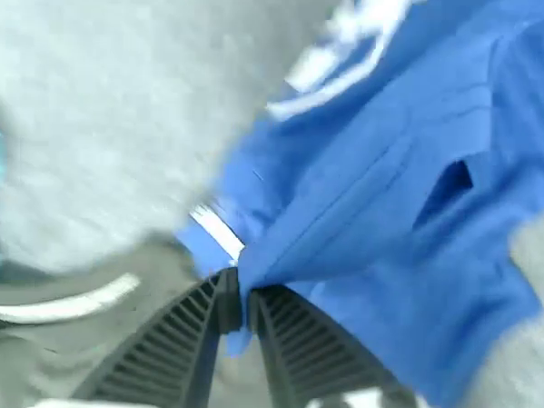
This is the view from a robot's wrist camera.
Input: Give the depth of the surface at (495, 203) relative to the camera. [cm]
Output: Roughly 21.0 centimetres.
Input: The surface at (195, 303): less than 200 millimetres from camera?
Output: Yes
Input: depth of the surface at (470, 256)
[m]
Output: Depth: 0.218 metres.
